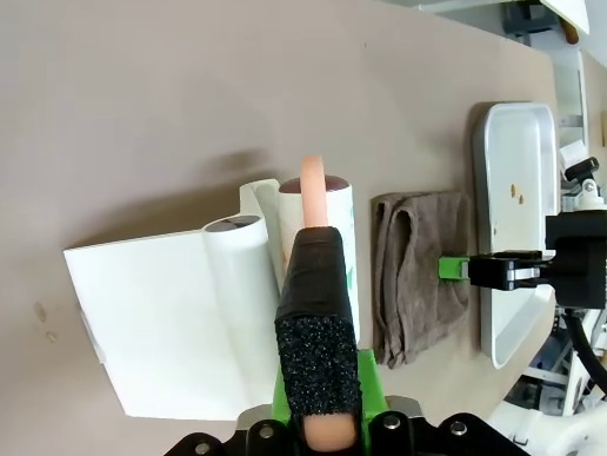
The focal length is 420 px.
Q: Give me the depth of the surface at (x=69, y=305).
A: ~19.7 cm.
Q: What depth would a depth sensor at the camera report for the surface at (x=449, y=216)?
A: ~42.9 cm.
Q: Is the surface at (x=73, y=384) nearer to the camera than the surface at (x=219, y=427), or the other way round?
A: The surface at (x=73, y=384).
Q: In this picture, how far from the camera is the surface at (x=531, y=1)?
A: ~306.6 cm.
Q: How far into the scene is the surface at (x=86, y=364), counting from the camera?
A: ~20.4 cm.
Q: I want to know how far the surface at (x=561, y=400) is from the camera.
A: ~194.7 cm.
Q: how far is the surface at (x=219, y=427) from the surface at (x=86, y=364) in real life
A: ~10.6 cm.
